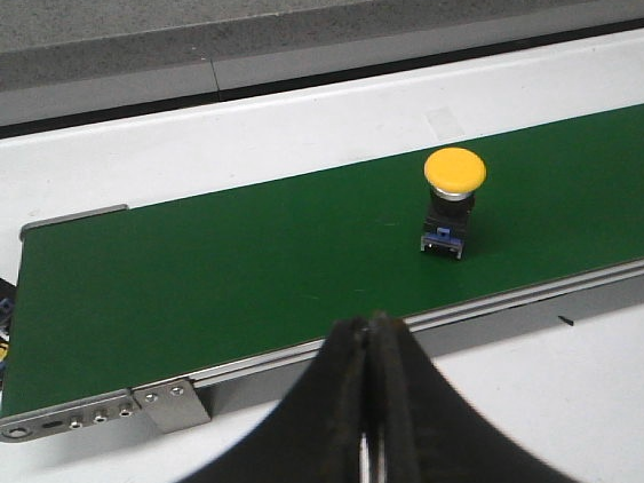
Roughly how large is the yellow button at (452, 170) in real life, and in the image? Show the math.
Actual span ≈ 3.8 cm
Opposite edges: (424, 170), (486, 170)
Span in pixels = 486 - 424 = 62 px
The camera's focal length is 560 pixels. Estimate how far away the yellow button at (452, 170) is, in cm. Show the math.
Depth = focal length * actual span / span in pixels = 560 * 3.8 / 62 = 34.3 cm
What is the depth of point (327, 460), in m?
0.067
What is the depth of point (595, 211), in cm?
42.4
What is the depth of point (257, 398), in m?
0.410
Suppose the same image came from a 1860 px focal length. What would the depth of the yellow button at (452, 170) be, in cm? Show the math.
Depth = focal length * actual span / span in pixels = 1860 * 3.8 / 62 = 114.0 cm
